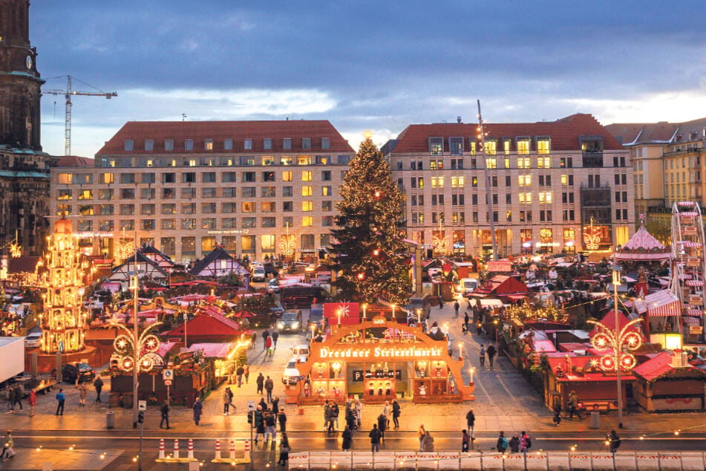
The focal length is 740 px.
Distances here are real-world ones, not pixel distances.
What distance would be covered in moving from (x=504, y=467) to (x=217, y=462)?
10.1 m

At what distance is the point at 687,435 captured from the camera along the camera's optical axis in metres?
29.1

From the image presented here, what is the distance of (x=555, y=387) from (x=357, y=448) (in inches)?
402

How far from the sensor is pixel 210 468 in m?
26.2

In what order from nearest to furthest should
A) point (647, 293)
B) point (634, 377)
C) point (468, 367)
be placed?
point (634, 377) → point (468, 367) → point (647, 293)

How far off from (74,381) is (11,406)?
5863 millimetres

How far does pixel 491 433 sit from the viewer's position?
3008cm

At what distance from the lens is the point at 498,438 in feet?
91.8

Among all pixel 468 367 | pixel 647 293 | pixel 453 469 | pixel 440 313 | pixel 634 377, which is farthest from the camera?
pixel 440 313

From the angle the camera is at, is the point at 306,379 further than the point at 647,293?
No

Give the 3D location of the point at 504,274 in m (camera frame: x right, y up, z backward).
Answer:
(14.75, -3.79, -72.38)

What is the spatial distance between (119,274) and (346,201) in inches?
1279

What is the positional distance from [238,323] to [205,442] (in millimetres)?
21527

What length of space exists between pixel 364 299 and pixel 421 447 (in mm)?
31352

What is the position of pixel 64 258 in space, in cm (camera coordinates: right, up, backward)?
(-1754, -138, -4516)

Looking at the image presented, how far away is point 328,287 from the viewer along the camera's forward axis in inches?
2790

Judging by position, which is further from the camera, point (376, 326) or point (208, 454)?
point (376, 326)

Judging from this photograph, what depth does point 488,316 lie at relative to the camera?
53062mm

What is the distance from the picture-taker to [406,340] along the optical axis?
1371 inches

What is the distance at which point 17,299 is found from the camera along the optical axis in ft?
220

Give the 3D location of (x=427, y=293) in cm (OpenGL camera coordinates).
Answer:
(698, -548, -6994)

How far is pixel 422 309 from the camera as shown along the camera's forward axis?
199ft

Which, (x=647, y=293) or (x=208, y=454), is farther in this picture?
(x=647, y=293)
